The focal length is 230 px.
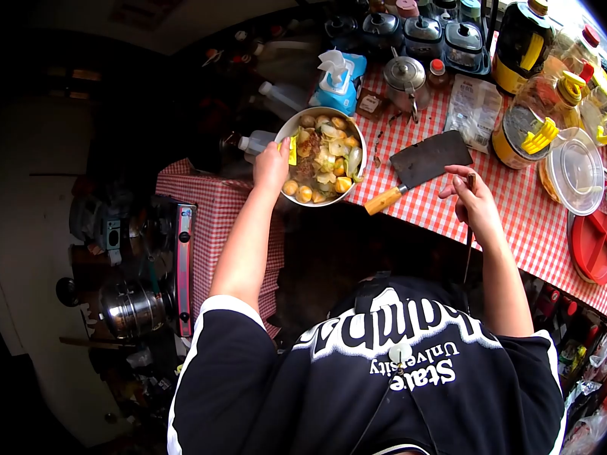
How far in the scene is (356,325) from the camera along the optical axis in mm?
231

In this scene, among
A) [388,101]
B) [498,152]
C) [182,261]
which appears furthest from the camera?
[182,261]

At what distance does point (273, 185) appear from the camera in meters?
0.41

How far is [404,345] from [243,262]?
0.823ft

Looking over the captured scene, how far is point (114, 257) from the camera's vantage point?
2.36m

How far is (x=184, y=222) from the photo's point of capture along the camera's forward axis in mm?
924

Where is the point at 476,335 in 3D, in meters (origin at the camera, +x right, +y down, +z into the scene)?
(0.194, 0.120, 0.186)

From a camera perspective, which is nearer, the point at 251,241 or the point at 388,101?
the point at 251,241

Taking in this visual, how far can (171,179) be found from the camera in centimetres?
107.7

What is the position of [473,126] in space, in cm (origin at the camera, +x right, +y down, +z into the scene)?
(35.3, -21.5, 35.8)

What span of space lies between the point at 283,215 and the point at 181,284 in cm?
69.3

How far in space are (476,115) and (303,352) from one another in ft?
1.76

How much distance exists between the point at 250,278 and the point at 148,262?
82.6cm

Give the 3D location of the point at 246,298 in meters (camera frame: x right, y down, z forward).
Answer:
(-0.085, 0.105, 0.329)

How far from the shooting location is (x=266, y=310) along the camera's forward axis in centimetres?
133.6

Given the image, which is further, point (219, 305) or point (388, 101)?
point (388, 101)

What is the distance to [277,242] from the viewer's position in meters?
1.30

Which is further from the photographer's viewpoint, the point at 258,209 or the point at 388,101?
the point at 388,101

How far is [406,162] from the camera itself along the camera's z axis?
1.479 ft

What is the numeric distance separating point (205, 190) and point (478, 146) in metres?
0.97

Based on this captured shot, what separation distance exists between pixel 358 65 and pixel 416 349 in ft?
1.81

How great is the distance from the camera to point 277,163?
41.8 cm

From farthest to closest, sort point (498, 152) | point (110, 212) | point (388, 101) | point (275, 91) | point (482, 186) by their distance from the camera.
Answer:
point (110, 212), point (275, 91), point (388, 101), point (498, 152), point (482, 186)
